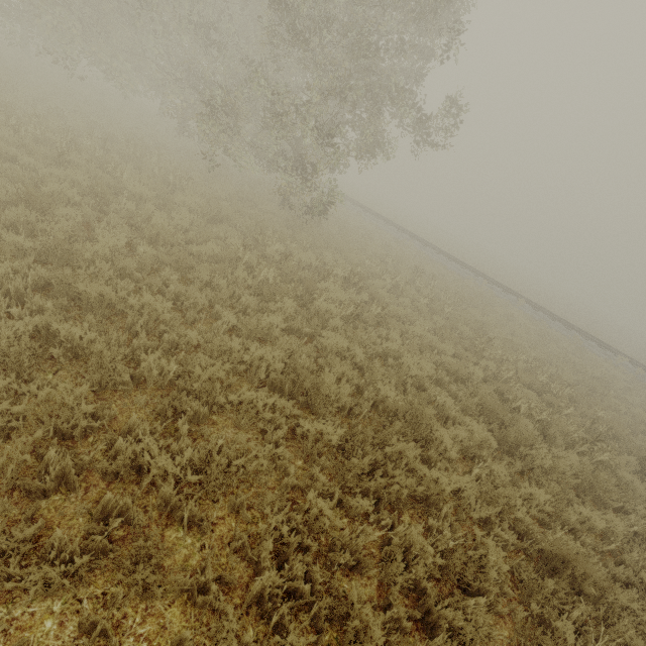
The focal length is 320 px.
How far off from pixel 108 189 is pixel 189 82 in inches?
365

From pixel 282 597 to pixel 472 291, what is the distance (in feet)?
59.2

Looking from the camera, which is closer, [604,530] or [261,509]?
[261,509]

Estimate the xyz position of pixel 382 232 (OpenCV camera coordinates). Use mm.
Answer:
(4090, -6258, 22375)

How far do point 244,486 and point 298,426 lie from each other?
4.12ft

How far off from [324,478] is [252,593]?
4.89 ft

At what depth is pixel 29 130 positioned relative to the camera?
28.1 feet

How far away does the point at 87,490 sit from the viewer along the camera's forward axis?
3150 millimetres

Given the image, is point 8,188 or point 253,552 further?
point 8,188

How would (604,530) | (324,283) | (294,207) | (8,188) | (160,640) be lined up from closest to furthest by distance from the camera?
(160,640)
(604,530)
(8,188)
(324,283)
(294,207)

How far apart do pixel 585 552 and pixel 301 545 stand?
4.50m

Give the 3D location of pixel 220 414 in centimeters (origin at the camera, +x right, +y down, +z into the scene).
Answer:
(-145, 129, 456)

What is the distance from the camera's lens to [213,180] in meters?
13.0

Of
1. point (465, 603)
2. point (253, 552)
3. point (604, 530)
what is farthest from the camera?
point (604, 530)

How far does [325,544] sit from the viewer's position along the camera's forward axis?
3707mm

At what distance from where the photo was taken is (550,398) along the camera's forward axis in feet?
30.6

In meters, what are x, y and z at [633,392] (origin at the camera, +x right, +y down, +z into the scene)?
(13.72, 3.06, 14.27)

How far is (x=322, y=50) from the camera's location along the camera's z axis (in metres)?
10.5

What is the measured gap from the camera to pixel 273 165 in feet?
41.3

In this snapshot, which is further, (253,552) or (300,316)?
(300,316)

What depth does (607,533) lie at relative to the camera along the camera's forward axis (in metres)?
5.86

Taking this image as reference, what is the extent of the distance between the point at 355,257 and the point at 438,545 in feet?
33.5

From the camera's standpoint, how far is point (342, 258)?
12781mm
